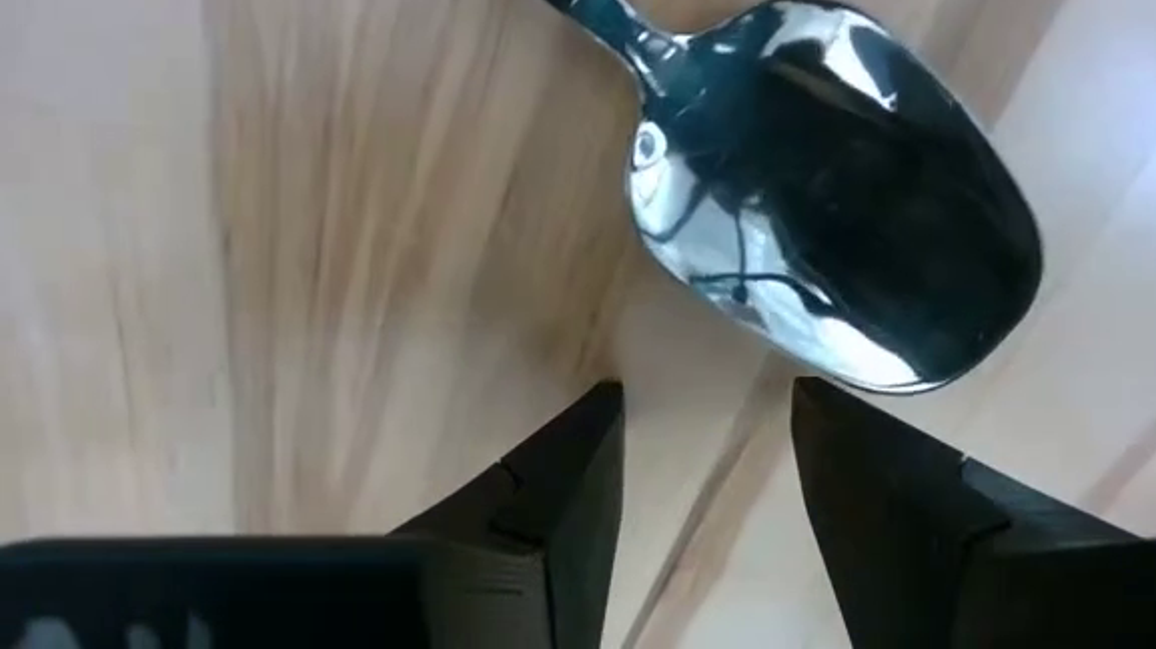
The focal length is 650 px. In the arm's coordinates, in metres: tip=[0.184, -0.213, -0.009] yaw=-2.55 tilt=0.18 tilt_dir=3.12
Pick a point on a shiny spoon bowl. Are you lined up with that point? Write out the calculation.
Shiny spoon bowl: at (832, 191)
Where the gripper would land: (705, 403)
Error right in the image ≈ 0.014 m
Error up in the image ≈ 0.039 m
Image right, in the arm's axes = (cos(yaw), sin(yaw)) = (cos(-2.55), sin(-2.55)) = (-0.830, -0.558)
Image up, in the arm's axes = (-sin(yaw), cos(yaw)) = (0.558, -0.830)
Move = error right × image right + error up × image up = 0.014 × (-0.830, -0.558) + 0.039 × (0.558, -0.830) = (0.010, -0.040) m
New position = tip + move = (0.184, -0.213) + (0.010, -0.040) = (0.194, -0.253) m
Length of the move = √(0.010² + (-0.040)²) = 0.041 m
Lined up (within 0.02 m)? 0.041 ≥ 0.02, so no
